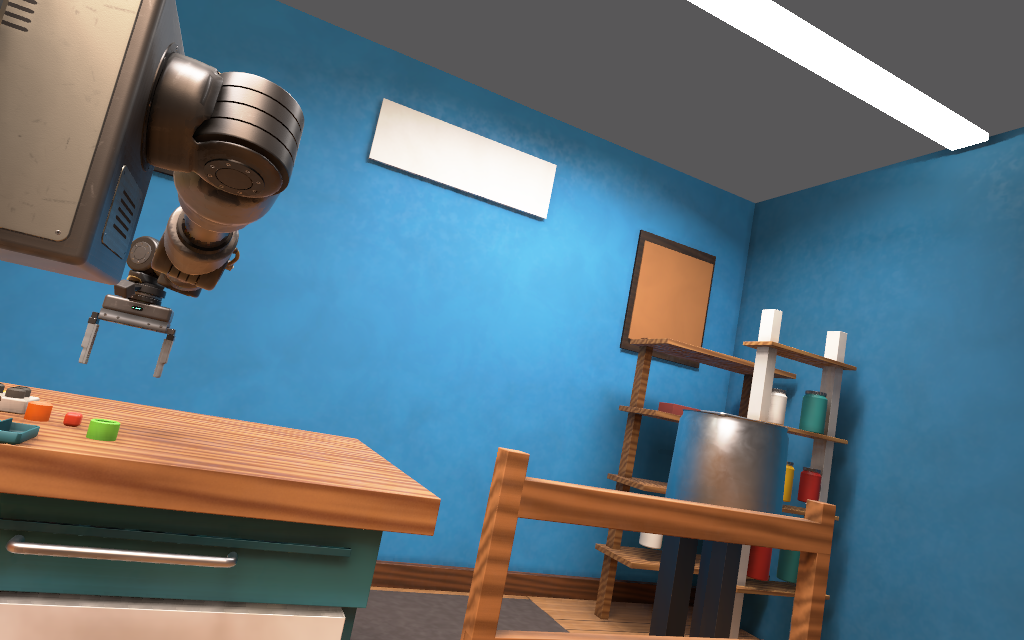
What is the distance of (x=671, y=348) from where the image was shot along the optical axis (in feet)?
11.431

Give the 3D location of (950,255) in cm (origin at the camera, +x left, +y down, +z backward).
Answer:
(-224.9, -33.1, -311.4)

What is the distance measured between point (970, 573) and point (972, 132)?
82.09 inches

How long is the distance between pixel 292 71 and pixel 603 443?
2773 mm

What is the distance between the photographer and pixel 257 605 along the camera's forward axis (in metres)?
1.097

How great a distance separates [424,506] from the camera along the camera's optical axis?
45.19 inches

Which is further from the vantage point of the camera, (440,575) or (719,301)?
(719,301)

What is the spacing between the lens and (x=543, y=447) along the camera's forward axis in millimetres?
3654

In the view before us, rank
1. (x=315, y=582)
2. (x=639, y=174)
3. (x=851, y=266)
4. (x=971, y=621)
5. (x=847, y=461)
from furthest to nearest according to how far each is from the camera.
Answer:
(x=639, y=174) → (x=851, y=266) → (x=847, y=461) → (x=971, y=621) → (x=315, y=582)

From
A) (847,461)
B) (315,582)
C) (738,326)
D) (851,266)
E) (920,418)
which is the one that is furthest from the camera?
(738,326)

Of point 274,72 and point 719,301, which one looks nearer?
point 274,72

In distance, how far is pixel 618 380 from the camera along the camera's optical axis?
3899 millimetres

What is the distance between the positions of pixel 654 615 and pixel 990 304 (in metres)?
2.161

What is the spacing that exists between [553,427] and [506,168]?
158.1 centimetres

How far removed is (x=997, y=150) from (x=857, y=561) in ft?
7.219

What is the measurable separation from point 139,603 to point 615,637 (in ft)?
2.622

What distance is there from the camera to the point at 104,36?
50.2cm

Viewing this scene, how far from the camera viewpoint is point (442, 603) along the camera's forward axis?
305.6cm

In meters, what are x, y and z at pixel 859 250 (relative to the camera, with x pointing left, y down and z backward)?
(-2.058, -0.412, -3.595)

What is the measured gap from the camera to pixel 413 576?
3.242m

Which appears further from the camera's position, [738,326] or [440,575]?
[738,326]

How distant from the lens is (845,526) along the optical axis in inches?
128.90

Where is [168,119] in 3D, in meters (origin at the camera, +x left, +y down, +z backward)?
(0.324, -0.189, -0.574)
